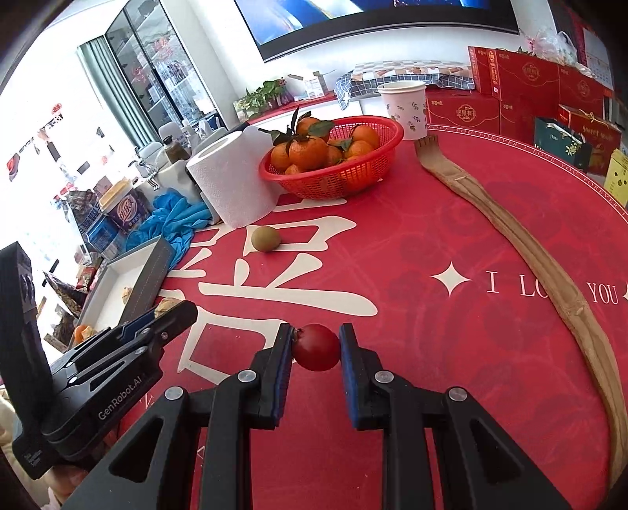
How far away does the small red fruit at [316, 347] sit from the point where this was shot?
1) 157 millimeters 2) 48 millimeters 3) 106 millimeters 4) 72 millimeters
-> 3)
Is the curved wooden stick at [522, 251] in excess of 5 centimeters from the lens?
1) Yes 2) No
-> 1)
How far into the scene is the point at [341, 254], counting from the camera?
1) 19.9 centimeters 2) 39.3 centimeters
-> 1)
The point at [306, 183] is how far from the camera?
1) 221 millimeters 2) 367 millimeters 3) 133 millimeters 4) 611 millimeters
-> 1)
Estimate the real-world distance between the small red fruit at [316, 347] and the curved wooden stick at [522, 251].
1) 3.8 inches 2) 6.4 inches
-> 2)
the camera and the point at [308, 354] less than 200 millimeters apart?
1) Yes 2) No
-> 1)
